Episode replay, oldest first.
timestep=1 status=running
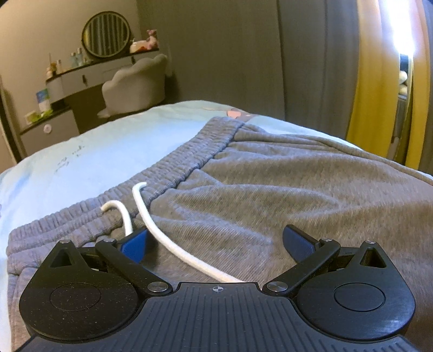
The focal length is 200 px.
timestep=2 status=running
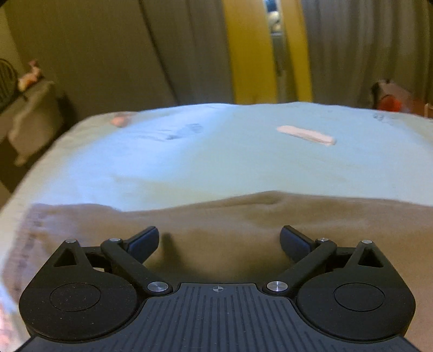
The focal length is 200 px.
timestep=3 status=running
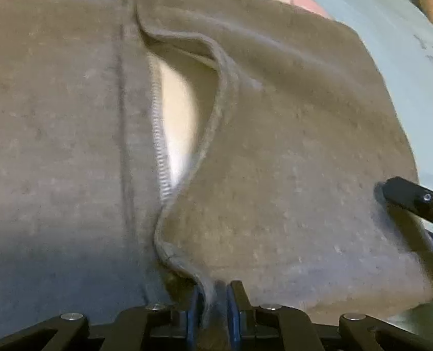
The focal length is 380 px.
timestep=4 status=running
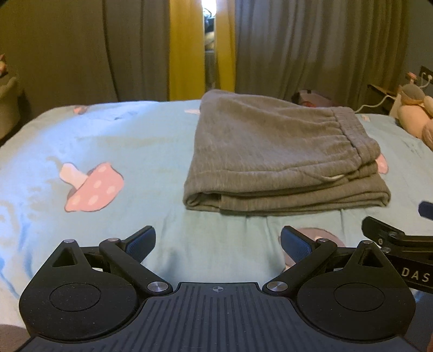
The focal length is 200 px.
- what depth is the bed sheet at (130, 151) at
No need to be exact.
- Approximately 0.33 metres
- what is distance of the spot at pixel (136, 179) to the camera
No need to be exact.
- Approximately 0.28 metres
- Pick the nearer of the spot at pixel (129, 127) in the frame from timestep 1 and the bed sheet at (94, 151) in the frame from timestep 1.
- The bed sheet at (94, 151) in the frame from timestep 1
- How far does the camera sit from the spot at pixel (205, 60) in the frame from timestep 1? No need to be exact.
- Approximately 1.06 metres
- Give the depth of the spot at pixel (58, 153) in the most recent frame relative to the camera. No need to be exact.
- Approximately 0.33 metres
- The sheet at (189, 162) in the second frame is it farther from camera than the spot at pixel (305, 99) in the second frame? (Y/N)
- N
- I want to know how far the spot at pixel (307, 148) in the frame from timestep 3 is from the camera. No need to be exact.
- Approximately 0.23 metres
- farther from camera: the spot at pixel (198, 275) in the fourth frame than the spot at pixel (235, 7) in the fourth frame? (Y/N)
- N
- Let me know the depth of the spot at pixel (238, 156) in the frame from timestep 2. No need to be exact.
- Approximately 0.26 metres
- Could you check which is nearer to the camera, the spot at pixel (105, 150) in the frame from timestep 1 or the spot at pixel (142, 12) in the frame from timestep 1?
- The spot at pixel (105, 150) in the frame from timestep 1
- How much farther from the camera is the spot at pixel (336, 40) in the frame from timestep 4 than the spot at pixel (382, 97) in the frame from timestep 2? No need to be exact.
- 0.17 metres
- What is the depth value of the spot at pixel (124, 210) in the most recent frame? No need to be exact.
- Approximately 0.24 metres
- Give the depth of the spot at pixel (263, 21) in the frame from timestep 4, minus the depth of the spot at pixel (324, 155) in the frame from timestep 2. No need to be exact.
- 0.62 metres
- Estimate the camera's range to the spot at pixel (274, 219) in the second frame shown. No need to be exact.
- Approximately 0.16 metres
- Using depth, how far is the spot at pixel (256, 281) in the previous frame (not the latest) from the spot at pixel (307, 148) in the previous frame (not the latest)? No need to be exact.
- Approximately 0.09 metres
